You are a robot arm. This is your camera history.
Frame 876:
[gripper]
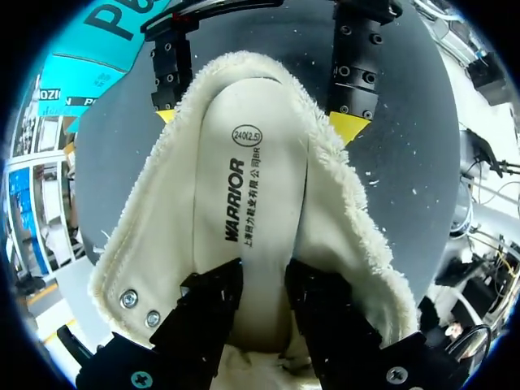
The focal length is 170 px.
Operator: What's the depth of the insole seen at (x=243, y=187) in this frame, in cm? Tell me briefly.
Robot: 10.0 centimetres or so.
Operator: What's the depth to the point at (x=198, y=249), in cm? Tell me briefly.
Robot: About 11.4 centimetres.
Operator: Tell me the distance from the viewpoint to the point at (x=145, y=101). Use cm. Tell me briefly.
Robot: Estimated at 12.4 centimetres.
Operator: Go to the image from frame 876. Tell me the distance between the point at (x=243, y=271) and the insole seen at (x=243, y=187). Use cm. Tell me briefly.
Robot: 5.8 centimetres
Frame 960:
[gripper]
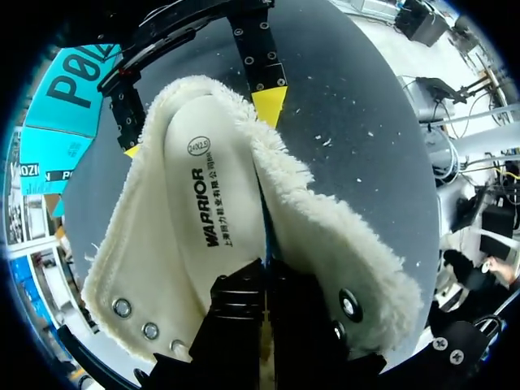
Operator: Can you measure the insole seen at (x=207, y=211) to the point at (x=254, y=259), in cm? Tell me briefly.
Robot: Straight line: 4.3 centimetres.
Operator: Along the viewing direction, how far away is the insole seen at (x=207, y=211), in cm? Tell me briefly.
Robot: About 10.4 centimetres.
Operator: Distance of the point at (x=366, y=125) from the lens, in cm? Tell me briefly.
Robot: The camera is 10.5 centimetres from the point at (x=366, y=125).
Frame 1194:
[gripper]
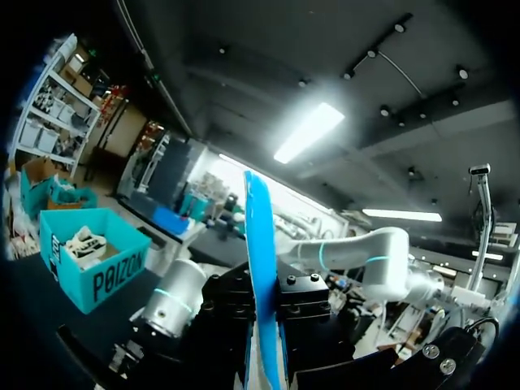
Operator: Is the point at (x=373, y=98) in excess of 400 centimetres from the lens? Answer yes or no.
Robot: No
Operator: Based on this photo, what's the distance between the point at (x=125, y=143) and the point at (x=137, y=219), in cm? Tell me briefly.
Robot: Around 305.2 centimetres.
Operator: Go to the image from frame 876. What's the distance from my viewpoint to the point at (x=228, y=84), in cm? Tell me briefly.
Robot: Roughly 8.3 centimetres from the viewpoint.
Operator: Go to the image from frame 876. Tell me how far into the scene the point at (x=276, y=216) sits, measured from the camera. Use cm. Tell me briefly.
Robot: About 10.0 centimetres from the camera.
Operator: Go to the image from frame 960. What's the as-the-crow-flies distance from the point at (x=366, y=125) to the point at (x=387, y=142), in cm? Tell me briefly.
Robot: roughly 2.2 centimetres
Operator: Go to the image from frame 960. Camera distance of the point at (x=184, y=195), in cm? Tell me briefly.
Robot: Somewhere near 10.4 centimetres.
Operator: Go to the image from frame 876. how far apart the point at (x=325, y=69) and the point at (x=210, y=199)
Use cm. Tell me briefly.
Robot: That's roughly 12.2 centimetres.
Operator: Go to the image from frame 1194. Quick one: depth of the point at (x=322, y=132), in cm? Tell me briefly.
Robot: I'd estimate 204.8 centimetres.
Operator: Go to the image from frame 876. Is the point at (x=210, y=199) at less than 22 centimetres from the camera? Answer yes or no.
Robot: Yes
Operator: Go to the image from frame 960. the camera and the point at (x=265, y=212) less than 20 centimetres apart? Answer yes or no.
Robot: Yes
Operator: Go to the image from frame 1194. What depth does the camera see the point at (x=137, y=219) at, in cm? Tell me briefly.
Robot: The depth is 116.7 centimetres.
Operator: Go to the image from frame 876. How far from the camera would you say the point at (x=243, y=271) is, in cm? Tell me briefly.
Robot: I'd estimate 11.1 centimetres.
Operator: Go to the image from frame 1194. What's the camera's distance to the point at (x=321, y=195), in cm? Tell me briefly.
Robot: The depth is 629.9 centimetres.
